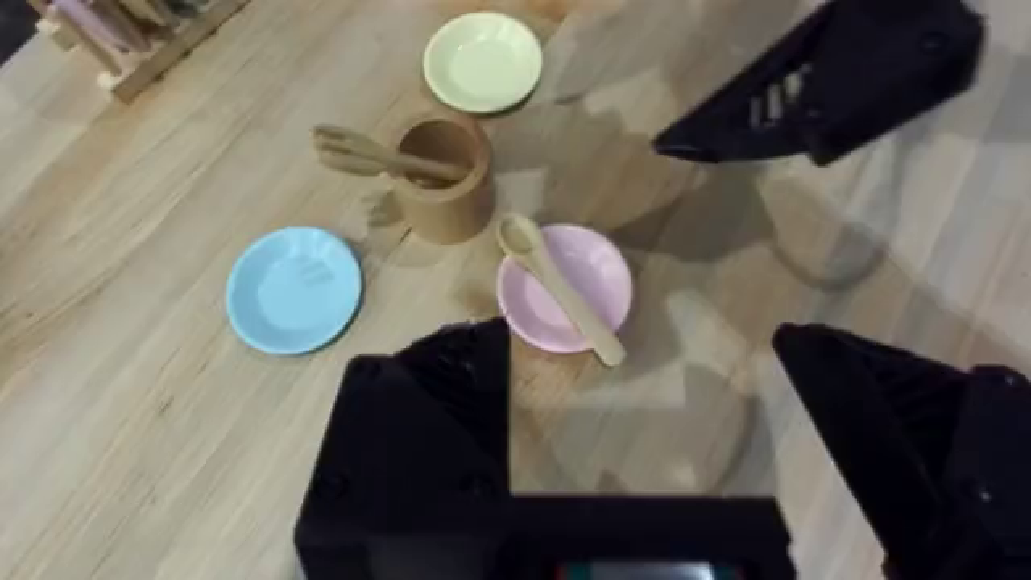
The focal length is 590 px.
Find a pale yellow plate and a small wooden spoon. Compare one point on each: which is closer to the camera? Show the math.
Pale yellow plate: at (485, 63), depth ≈ 40.1 cm
Small wooden spoon: at (559, 287), depth ≈ 34.1 cm
Compare the depths: 34.1 < 40.1
Answer: small wooden spoon
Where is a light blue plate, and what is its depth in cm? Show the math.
Position in the image: (293, 287)
Edges: (226, 290), (361, 290)
Span in pixels = 361 - 226 = 135 px
Real span ≈ 8.0 cm
Depth = focal length · real span / span in pixels = 590 · 8.0 / 135 = 35.0 cm
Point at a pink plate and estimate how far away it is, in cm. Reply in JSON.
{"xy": [583, 260], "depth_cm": 35.3}
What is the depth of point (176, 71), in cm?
40.7
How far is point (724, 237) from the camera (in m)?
0.363
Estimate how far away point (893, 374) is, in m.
0.139
